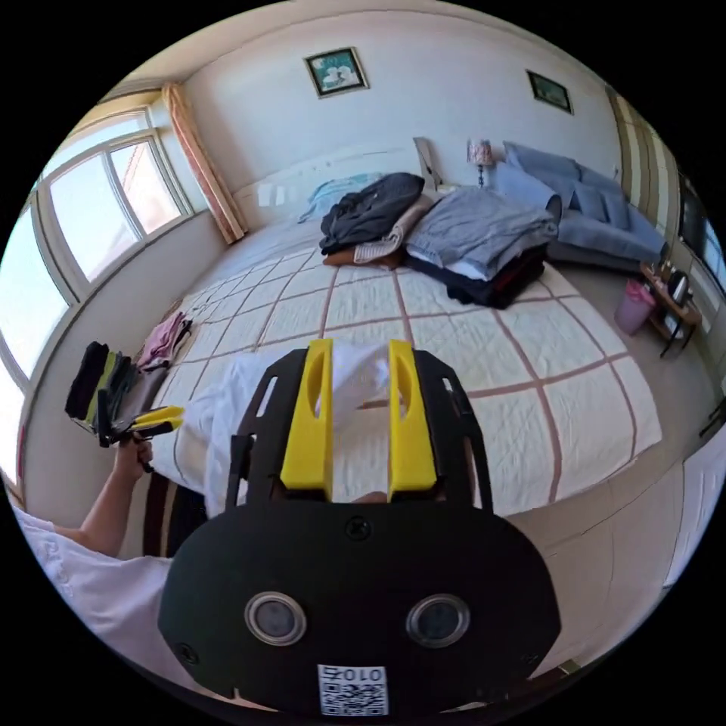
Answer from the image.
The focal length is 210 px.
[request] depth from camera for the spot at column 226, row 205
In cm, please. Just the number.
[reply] 132.9
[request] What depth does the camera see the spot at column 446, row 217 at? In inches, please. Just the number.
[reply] 16.0
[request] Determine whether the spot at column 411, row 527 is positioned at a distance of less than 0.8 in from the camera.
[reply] no
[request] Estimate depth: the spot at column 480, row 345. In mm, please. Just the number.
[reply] 322
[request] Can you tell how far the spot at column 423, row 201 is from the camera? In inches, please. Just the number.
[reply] 18.5
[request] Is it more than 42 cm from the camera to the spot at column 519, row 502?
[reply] no
